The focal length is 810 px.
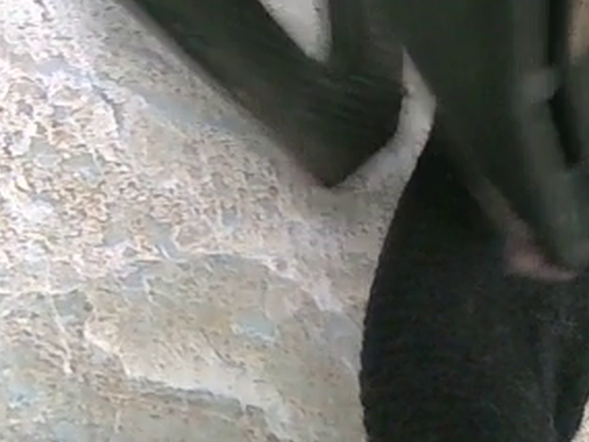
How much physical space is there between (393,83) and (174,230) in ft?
0.12

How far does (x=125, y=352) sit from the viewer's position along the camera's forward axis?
10.5 cm

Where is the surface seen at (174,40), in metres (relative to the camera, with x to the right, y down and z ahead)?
(-0.011, -0.018, 0.083)

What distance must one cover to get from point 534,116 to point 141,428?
6.5 centimetres

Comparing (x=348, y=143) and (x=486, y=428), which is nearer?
(x=486, y=428)

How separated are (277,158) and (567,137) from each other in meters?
0.06

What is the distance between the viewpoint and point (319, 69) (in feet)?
0.31

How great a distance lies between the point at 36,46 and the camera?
0.12m

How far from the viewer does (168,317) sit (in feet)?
0.35

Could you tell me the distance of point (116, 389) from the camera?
0.337 ft

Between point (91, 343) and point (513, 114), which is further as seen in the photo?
point (91, 343)

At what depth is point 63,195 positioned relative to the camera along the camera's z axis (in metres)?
0.11

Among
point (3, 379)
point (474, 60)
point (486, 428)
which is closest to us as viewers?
point (474, 60)

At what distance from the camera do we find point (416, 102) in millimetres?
131

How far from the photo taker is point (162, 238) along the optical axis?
0.11 meters

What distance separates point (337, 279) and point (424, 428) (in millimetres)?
36

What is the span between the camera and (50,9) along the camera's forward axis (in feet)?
0.41

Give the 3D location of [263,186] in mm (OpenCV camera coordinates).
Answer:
(-4, -5, 119)

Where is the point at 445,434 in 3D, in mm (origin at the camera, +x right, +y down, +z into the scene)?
(15, 22, 81)

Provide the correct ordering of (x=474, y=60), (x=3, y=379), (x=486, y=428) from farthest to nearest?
(x=3, y=379) → (x=486, y=428) → (x=474, y=60)

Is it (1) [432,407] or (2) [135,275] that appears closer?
(1) [432,407]

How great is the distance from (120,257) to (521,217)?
0.06 m
